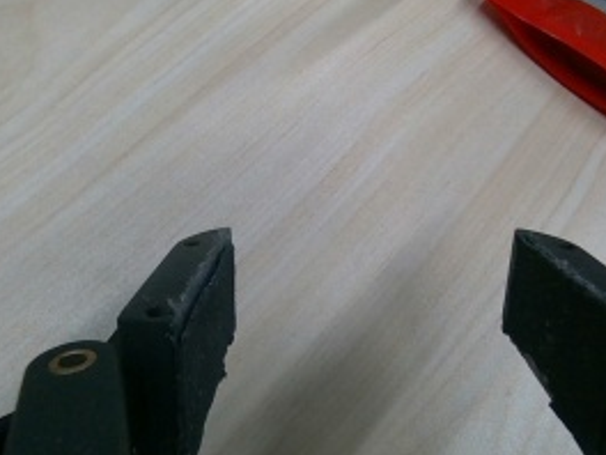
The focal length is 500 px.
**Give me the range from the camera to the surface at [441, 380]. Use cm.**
12.8 cm

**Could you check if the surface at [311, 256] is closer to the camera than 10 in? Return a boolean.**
true

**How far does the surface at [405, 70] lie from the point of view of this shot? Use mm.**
168 mm

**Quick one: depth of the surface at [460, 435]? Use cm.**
12.3 cm

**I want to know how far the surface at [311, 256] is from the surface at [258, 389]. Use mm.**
38 mm

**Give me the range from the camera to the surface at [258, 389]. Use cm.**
12.3 cm

